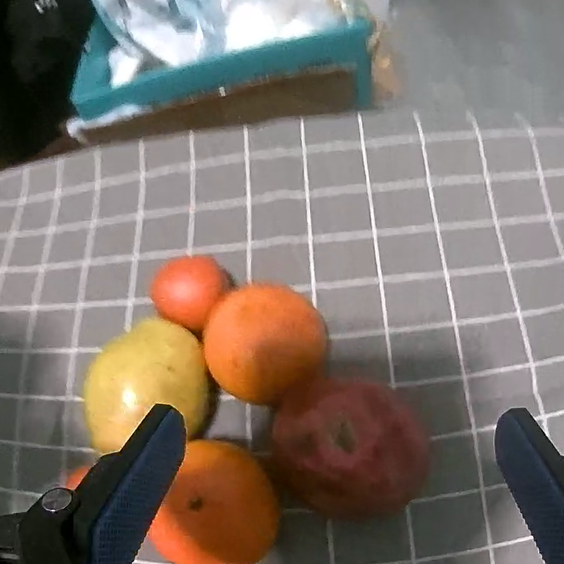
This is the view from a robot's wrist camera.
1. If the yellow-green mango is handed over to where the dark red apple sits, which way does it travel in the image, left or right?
Right
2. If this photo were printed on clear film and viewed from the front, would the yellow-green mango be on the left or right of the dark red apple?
Left
